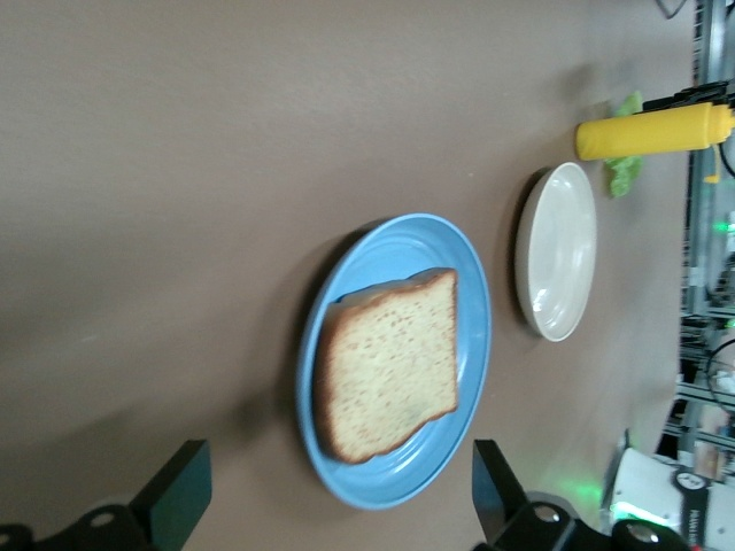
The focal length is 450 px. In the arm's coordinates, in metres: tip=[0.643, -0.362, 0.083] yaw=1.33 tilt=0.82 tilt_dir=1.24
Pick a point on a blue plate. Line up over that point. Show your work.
Blue plate: pixel (411, 243)
Where the gripper would land: (219, 385)
Gap right in the picture ≈ 0.146 m
Gap up in the picture ≈ 0.063 m
Picture right, in the arm's axes = (cos(yaw), sin(yaw)) = (cos(1.33), sin(1.33)) = (0.238, 0.971)
Picture up, in the arm's axes = (-sin(yaw), cos(yaw)) = (-0.971, 0.238)
Move = gap right × picture right + gap up × picture up = 0.146 × (0.238, 0.971) + 0.063 × (-0.971, 0.238) = (-0.026, 0.157) m
Target = tip + move = (0.643, -0.362) + (-0.026, 0.157) = (0.617, -0.205) m
Distance to move = √((-0.026)² + 0.157²) = 0.159 m
Lined up already (within 0.02 m)? 0.159 ≥ 0.02, so no
